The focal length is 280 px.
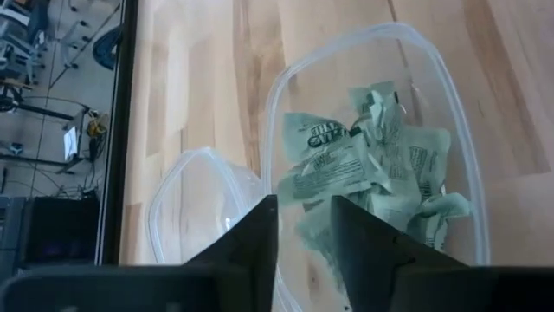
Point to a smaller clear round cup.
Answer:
(195, 208)

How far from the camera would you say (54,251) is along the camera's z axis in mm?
1959

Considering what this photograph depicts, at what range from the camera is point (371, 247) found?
0.069m

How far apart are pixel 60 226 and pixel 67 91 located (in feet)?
7.648

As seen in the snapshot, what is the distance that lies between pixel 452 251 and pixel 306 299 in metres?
0.092

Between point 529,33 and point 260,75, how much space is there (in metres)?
0.175

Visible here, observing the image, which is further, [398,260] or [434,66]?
[434,66]

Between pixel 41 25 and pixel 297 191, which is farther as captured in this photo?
pixel 41 25

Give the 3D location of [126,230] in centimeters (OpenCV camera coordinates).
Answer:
(-18.7, 8.8, 34.1)

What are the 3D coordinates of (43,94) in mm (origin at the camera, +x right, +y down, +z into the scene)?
(-3117, -854, 3664)

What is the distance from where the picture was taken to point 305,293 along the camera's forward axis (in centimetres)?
18.0

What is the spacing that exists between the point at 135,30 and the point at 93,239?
2184 mm

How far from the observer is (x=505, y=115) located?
133 mm

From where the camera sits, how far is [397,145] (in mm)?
147

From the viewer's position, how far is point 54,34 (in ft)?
11.887

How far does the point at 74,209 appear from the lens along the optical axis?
2.089 m

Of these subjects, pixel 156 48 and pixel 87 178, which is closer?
pixel 156 48

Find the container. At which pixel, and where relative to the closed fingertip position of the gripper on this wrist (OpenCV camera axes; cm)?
(450, 113), offset (8.1, -4.3, 3.8)

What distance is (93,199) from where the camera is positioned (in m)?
2.227
